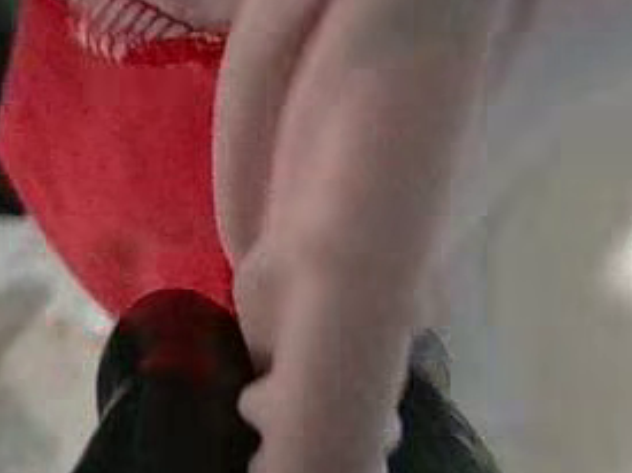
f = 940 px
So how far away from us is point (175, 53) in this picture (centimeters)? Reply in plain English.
In camera coordinates, point (175, 53) has a depth of 9.2 centimeters.
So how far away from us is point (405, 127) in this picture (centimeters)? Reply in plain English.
In camera coordinates, point (405, 127) has a depth of 6.2 centimeters.
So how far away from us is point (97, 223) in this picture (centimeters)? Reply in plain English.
In camera coordinates, point (97, 223) has a depth of 12.6 centimeters.
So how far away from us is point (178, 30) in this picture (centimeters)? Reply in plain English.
In camera coordinates, point (178, 30) has a depth of 8.9 centimeters.
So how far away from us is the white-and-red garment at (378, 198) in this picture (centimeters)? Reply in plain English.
In camera coordinates, the white-and-red garment at (378, 198) has a depth of 6.2 centimeters.
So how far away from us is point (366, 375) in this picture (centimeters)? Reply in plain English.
In camera coordinates, point (366, 375) has a depth of 6.2 centimeters.
